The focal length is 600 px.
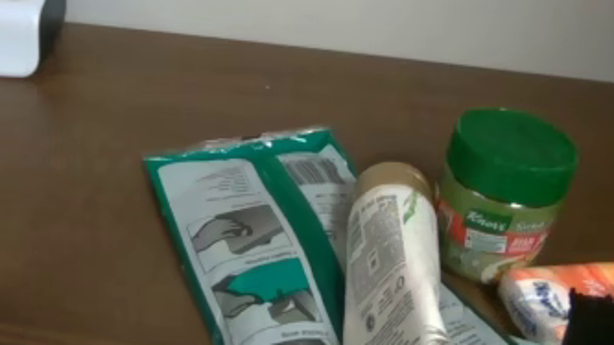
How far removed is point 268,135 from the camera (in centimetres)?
43.4

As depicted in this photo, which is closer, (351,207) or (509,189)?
(509,189)

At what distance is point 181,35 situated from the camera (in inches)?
23.76

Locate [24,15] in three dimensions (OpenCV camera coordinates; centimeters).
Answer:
(-23.2, -12.8, 46.2)

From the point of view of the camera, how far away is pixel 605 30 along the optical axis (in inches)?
24.03

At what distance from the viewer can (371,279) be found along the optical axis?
29.5cm

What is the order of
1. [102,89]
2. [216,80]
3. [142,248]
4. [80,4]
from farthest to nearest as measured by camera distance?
1. [80,4]
2. [216,80]
3. [102,89]
4. [142,248]

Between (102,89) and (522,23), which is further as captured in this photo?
(522,23)

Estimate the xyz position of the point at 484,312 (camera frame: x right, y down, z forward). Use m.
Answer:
(0.096, 0.076, 0.347)

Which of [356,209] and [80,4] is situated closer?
[356,209]

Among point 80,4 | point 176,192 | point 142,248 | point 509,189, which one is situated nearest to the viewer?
point 509,189

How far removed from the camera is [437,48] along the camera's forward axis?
0.623m

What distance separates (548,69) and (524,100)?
0.263ft

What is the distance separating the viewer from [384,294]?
280mm

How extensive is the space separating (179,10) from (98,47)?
0.093 metres

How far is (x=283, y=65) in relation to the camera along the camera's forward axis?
0.579 meters

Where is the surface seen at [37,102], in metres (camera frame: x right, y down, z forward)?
(-0.217, -0.056, 0.461)

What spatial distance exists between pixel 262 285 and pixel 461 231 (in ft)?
0.385

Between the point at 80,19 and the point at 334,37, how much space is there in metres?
0.269

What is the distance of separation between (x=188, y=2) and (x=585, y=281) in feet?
1.422

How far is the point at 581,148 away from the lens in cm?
52.0

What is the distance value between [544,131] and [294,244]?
15.5cm

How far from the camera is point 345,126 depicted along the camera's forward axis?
496mm
